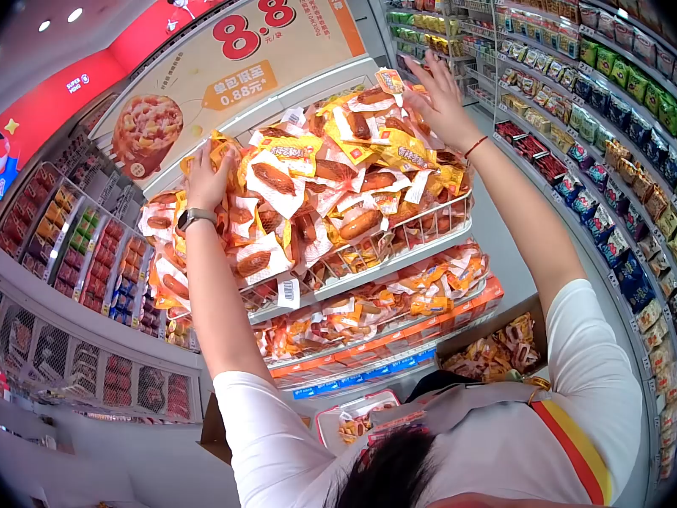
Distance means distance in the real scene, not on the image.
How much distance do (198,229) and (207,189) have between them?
0.072 metres

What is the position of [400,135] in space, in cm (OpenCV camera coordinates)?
(9.1, -17.5, 34.9)

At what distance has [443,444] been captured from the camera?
0.204m

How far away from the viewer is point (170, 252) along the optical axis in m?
0.466

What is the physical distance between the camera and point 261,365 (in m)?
0.331

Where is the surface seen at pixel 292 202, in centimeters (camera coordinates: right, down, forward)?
(-6.4, -7.3, 35.9)

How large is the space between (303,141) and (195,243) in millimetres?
220

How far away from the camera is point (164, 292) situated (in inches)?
17.49

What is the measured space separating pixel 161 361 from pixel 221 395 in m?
1.879

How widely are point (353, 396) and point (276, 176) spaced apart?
135.3 centimetres

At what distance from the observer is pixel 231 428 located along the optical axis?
237mm

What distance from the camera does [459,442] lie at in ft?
0.638

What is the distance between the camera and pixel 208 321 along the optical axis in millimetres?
318

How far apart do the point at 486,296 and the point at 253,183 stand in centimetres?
78.9

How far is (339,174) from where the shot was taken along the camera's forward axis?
356 mm

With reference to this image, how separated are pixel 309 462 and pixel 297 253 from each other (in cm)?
30.0

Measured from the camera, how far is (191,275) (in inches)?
13.26

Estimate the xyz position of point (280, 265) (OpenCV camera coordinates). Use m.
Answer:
(-0.090, 0.017, 0.399)
